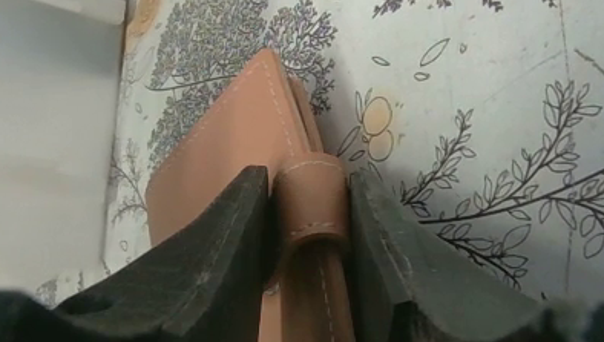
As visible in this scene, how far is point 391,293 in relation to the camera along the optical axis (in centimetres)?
8.3

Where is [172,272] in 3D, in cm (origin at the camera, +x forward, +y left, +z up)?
(8.8, 1.7, -1.3)

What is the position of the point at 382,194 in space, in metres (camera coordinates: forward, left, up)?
(0.125, -0.015, -0.004)

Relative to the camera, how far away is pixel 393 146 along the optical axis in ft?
0.51

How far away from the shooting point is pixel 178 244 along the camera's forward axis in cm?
10.0

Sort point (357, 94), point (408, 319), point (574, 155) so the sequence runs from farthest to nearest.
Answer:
point (357, 94) > point (574, 155) > point (408, 319)

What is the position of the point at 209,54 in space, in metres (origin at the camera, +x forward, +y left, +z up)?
(0.243, 0.034, 0.043)

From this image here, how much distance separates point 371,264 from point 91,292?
0.04m

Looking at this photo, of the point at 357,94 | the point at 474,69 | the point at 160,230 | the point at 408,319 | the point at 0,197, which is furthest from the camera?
the point at 0,197

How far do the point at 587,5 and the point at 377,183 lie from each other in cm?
5.2

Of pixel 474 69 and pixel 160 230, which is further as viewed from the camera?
pixel 160 230

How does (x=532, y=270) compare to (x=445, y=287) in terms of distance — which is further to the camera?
(x=532, y=270)

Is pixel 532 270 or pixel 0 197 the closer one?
pixel 532 270

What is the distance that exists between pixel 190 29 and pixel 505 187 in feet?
0.55

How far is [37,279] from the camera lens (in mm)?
273

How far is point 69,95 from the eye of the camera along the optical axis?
296 mm

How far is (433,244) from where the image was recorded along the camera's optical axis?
100mm

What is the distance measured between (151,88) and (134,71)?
2.6cm

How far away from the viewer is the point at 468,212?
5.27 inches

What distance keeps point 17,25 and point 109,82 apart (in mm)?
48

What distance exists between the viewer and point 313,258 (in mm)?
135

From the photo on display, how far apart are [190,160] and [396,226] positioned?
3.57 inches

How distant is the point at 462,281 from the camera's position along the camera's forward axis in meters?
0.09
